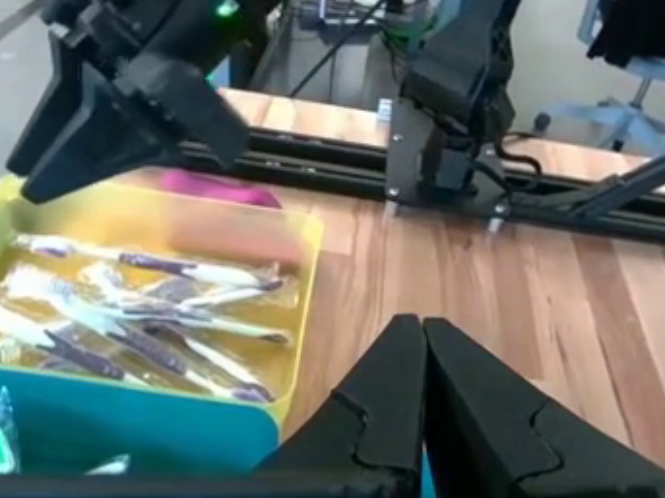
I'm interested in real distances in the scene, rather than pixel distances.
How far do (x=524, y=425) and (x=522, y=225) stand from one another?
23.44 inches

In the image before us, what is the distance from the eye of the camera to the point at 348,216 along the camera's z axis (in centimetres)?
61.5

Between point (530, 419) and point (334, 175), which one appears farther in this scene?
point (334, 175)

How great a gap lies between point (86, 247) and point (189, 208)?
8.4cm

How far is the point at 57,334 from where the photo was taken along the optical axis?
0.431 m

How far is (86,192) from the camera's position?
0.508m

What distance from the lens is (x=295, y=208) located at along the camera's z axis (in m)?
0.617

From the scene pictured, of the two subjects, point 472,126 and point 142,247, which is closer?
point 142,247

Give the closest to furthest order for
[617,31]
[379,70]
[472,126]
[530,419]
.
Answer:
1. [530,419]
2. [472,126]
3. [617,31]
4. [379,70]

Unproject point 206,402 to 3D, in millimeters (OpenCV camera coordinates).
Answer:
(-71, 86, 358)

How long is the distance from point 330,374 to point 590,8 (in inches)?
86.05

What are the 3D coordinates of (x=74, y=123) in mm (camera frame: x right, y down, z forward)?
(-125, -61, 311)

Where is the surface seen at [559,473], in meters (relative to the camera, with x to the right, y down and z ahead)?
(0.021, 0.021, 0.057)

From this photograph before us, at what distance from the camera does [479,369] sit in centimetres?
8.2

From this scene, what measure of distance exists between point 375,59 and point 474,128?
2205mm

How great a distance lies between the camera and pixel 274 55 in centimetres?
233.8

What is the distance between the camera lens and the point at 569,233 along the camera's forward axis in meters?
0.634

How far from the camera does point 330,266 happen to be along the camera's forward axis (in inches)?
22.00

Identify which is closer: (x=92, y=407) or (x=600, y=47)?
(x=92, y=407)

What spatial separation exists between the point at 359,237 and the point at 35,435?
0.317 meters

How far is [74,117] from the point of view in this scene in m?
0.312

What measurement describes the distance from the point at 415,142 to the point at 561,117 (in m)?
2.044

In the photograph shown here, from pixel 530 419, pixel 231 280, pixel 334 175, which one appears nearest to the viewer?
pixel 530 419
